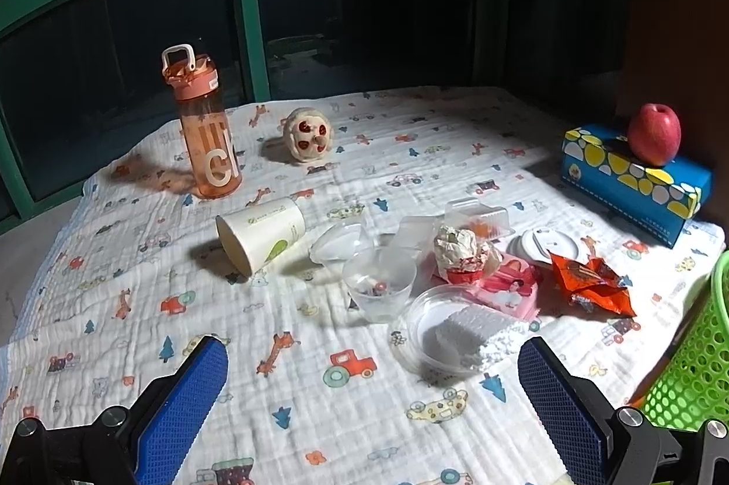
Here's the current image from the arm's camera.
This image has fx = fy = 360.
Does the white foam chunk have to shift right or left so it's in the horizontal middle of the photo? left
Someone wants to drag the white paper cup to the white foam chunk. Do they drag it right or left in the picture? right
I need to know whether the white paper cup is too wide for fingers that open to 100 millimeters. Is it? no
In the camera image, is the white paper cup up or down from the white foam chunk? up
